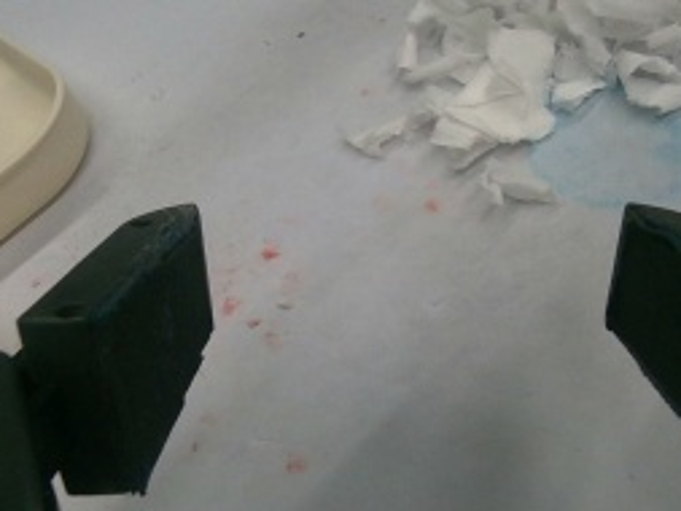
Between point x=434, y=461 and point x=28, y=71, which is nearer the lens? Reply in plain English.
It looks like point x=434, y=461 is nearer.
How much distance lies between point x=534, y=254 and point x=157, y=275, point to point? [centimeters] Reply in plain English.
About 9.1 cm.
point x=240, y=453 further than 10 cm from cam
yes
I need to know which is nearer the camera, point x=157, y=275 or point x=534, y=254. Reply in plain English.
Going with point x=157, y=275.
What distance is point x=477, y=466 from the camera at? [centimeters] Reply in plain English.
Around 11.6 cm.
Tell me the distance from the viewpoint to point x=609, y=324. [centimeters] Reply in plain English.
10.5 cm, roughly.
In three-dimensional space, how far apart are point x=240, y=453 and point x=28, y=71? [centimeters] Reply in plain English.
The distance is about 17.1 cm.
